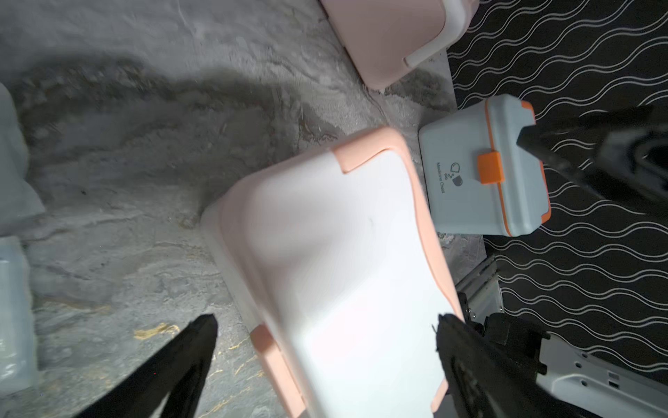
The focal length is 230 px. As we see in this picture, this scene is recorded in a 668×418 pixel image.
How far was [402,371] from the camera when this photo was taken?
170 millimetres

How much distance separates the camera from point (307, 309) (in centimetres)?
13.1

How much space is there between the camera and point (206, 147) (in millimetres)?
245

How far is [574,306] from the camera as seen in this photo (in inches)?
20.50

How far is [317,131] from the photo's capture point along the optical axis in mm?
333

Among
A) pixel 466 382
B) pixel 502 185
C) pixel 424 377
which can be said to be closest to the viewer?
pixel 466 382

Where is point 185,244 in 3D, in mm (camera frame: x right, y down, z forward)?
(-138, 42, 226)

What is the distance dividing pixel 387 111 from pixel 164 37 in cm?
33.6

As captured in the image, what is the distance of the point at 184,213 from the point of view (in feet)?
0.747

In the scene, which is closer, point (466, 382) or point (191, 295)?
point (466, 382)

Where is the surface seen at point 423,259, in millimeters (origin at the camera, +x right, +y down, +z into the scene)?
(79, 48, 193)

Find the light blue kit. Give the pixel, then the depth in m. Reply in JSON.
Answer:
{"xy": [477, 169], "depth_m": 0.394}

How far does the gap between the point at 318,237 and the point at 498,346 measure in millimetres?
394

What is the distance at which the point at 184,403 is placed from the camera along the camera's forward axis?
0.079 m

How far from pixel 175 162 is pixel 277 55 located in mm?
182

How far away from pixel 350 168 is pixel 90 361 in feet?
0.800

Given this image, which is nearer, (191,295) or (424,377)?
(424,377)

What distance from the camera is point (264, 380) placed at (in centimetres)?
25.6
